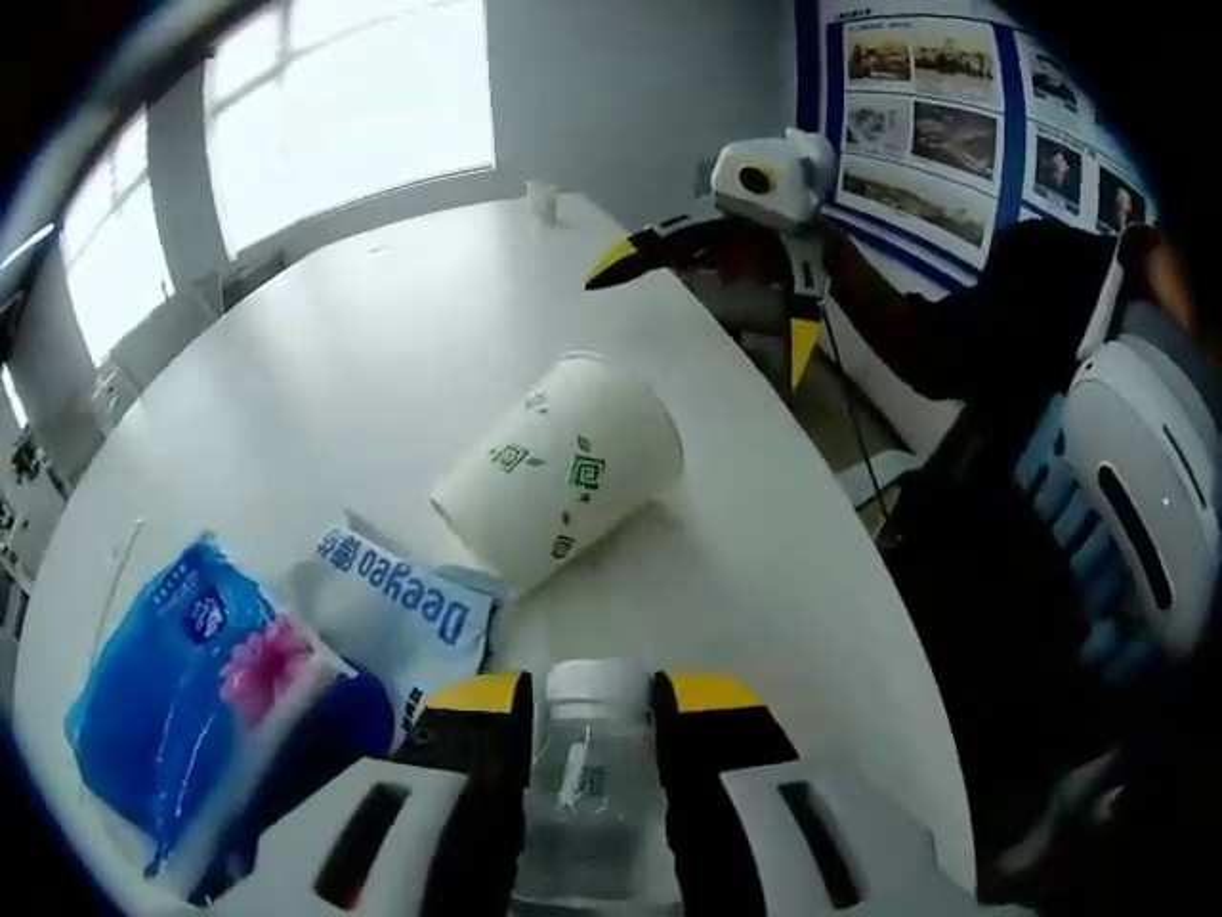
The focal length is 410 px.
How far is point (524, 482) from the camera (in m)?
0.132
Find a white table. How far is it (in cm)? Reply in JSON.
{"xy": [363, 363], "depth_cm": 31.7}
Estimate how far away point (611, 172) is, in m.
1.584
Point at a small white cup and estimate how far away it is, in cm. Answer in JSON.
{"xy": [543, 193], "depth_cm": 73.4}
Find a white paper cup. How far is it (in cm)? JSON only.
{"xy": [560, 482], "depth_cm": 13.4}
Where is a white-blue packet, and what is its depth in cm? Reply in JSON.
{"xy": [405, 608], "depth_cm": 13.4}
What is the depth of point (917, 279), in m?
1.005
